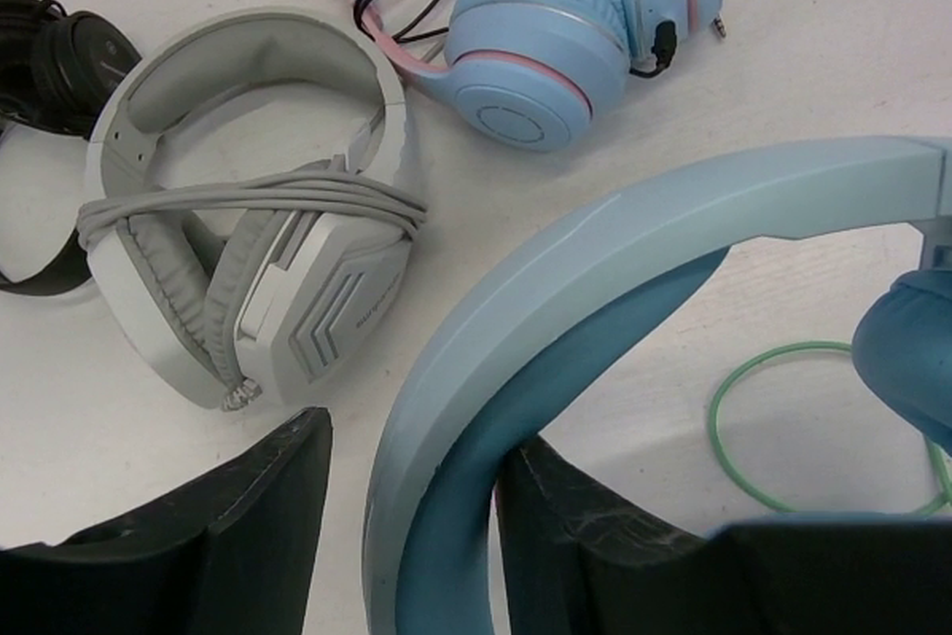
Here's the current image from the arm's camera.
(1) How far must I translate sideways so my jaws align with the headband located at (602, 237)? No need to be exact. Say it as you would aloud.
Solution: right thirty-four millimetres
